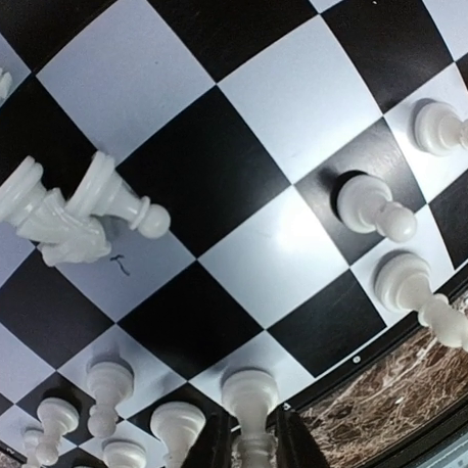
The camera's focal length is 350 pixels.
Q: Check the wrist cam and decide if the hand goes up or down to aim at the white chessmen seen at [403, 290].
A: up
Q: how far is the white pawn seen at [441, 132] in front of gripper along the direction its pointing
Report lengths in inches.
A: 0.9in
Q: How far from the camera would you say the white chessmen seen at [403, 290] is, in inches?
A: 3.8in
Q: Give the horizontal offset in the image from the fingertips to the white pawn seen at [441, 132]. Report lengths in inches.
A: right 2.0in
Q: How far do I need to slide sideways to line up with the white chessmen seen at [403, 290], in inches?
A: right 1.7in
